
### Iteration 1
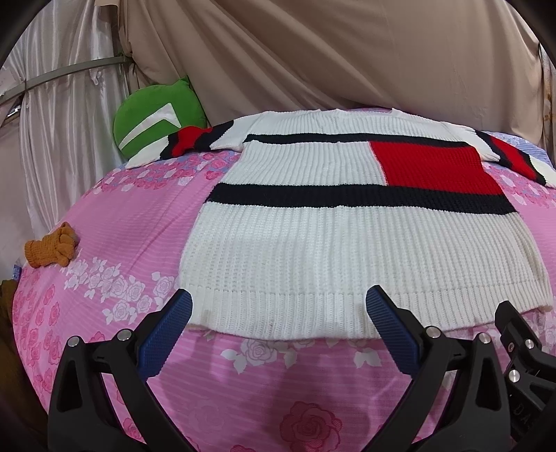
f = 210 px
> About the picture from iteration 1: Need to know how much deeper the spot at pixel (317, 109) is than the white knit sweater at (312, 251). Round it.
0.39 m.

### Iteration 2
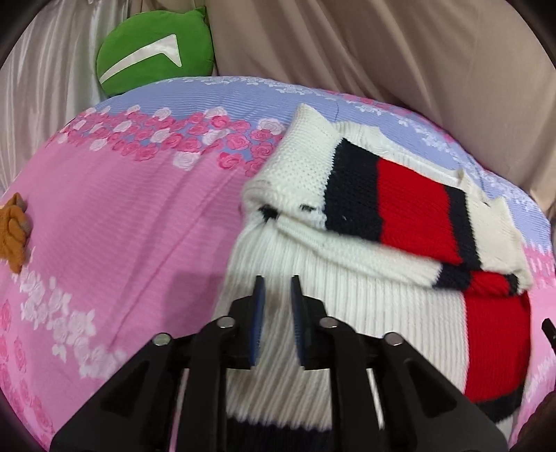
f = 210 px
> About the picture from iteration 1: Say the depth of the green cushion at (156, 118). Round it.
0.59 m.
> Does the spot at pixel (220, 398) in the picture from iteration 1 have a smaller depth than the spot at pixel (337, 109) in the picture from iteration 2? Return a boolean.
True
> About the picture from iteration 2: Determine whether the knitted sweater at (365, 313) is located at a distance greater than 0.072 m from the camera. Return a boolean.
True
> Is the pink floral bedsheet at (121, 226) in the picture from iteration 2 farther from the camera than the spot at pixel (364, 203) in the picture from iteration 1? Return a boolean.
False
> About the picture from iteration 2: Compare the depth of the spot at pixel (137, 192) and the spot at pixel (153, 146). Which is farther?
The spot at pixel (153, 146).
